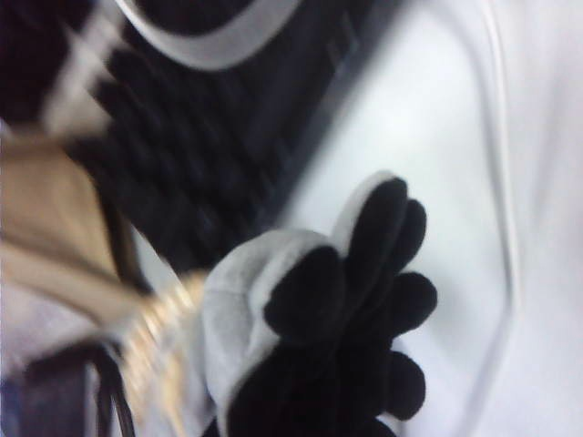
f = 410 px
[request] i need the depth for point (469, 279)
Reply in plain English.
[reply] Estimated at 16 cm.
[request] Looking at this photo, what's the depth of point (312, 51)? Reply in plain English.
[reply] It's about 16 cm away.
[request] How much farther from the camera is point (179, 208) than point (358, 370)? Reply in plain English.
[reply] by 9 cm
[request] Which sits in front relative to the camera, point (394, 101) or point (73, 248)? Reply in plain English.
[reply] Should be point (394, 101).
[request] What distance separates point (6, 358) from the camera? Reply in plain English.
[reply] About 26 cm.
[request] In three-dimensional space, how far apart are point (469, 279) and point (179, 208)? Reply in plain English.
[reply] roughly 13 cm
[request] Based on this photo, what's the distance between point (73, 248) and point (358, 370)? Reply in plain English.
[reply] That's roughly 18 cm.
